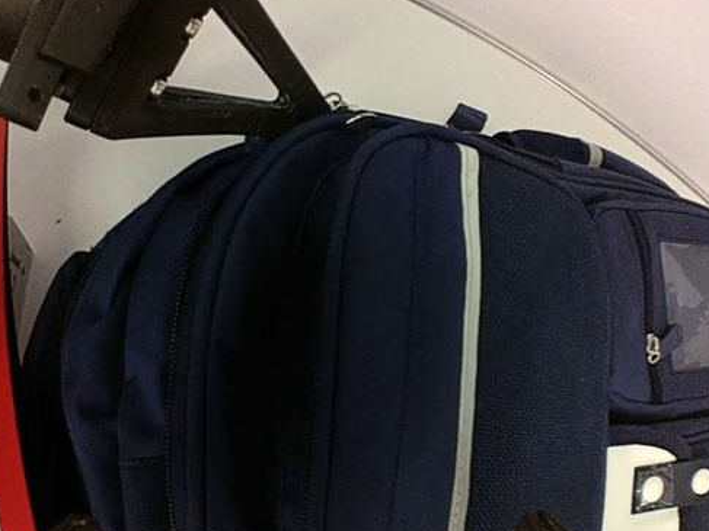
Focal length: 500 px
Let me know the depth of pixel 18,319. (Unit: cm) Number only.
22.2
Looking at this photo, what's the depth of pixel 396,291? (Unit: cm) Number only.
15.2
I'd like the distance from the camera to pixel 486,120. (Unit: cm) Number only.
38.5
